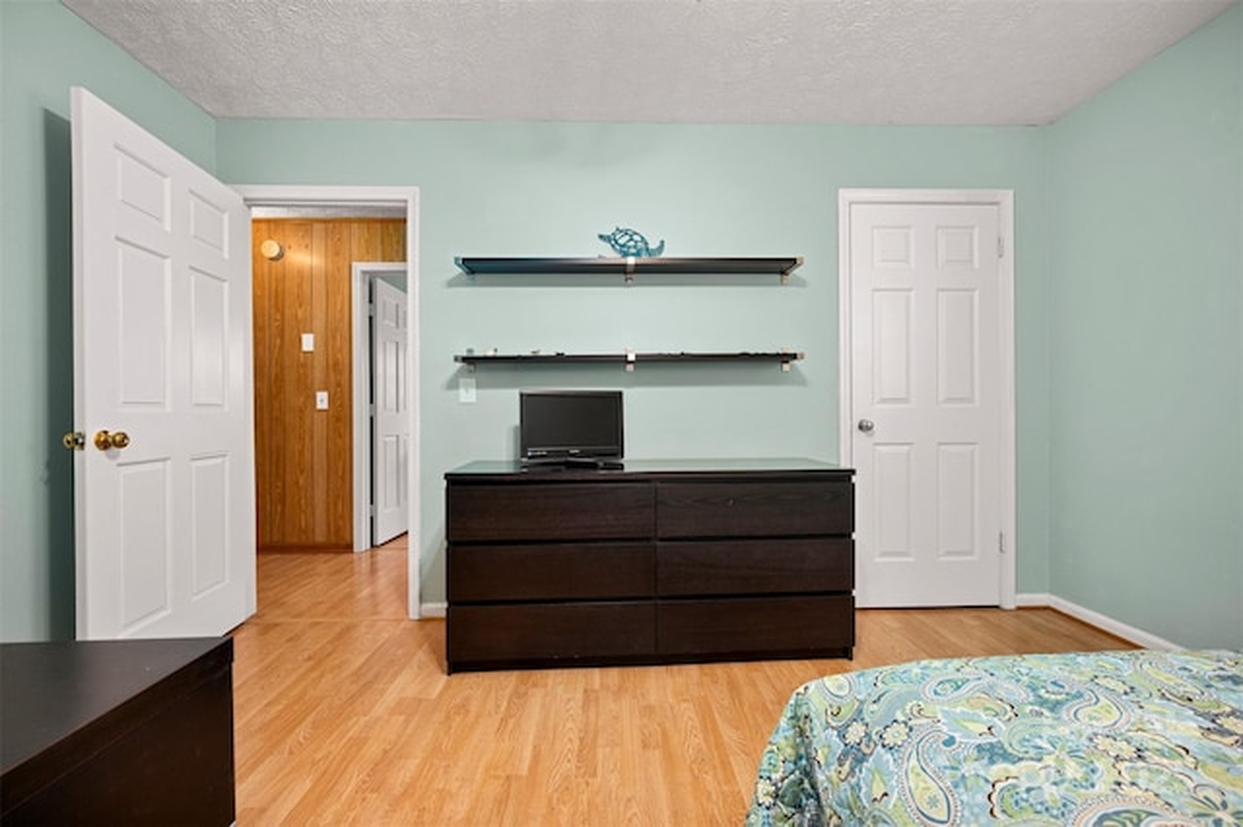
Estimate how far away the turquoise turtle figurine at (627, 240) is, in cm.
281.4
